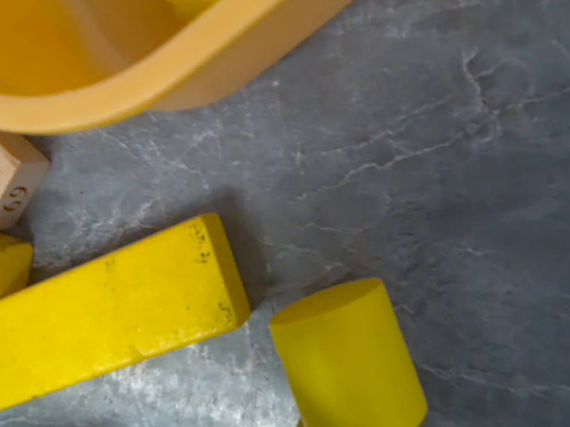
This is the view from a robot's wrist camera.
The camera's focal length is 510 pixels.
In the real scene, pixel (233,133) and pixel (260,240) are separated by twenty-nine millimetres, point to point.
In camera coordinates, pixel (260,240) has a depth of one hundred forty-four millimetres.
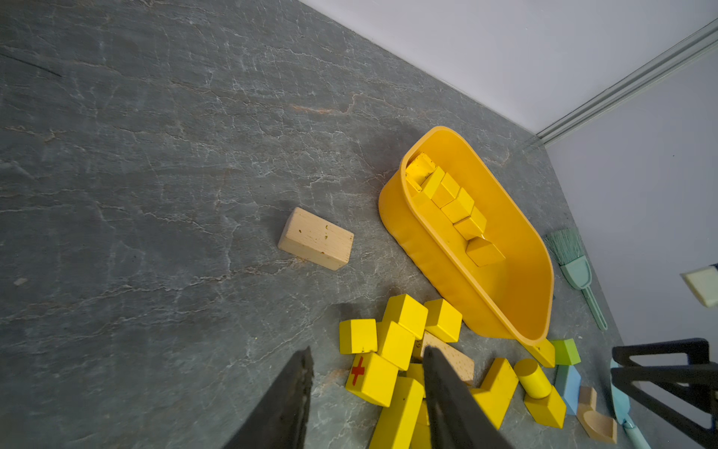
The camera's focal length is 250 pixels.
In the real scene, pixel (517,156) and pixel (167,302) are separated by six hundred sixty-nine millimetres, point to point.
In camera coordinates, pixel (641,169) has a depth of five hundred sixty millimetres.
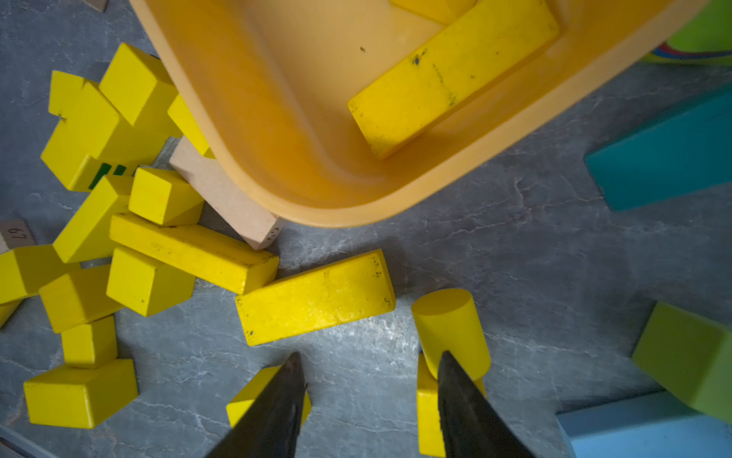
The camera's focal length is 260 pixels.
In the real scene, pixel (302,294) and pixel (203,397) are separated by one hundred sixteen millimetres, point to point.
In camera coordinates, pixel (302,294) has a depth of one hundred forty millimetres.
